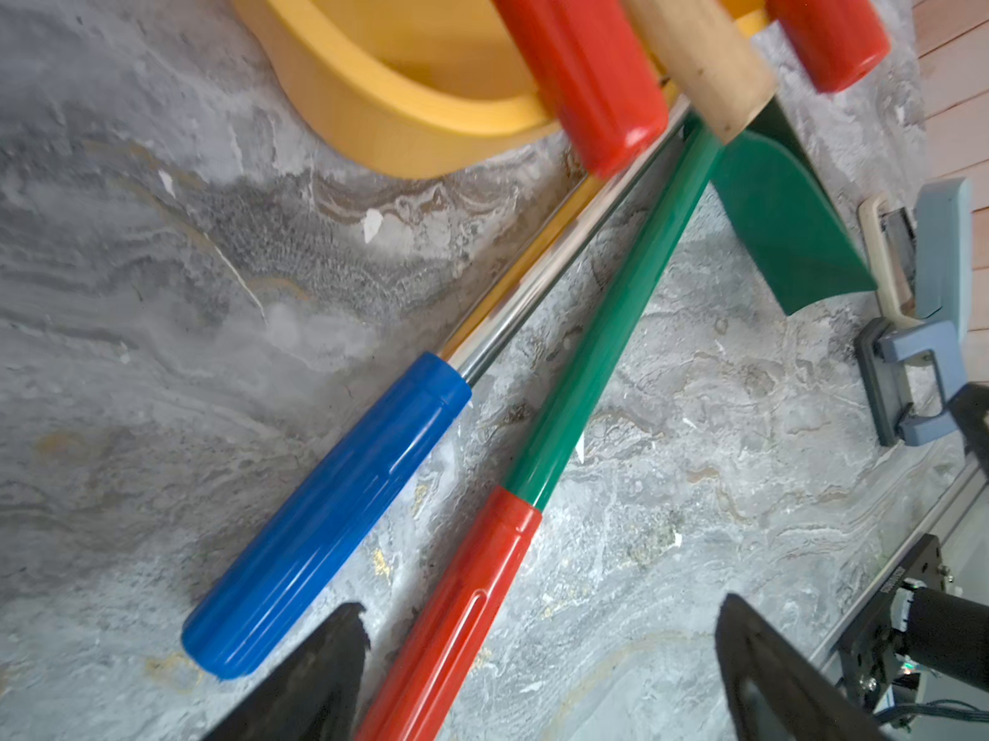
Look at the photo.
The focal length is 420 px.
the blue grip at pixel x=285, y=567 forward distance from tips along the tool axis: 3 cm
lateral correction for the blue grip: left: 8 cm
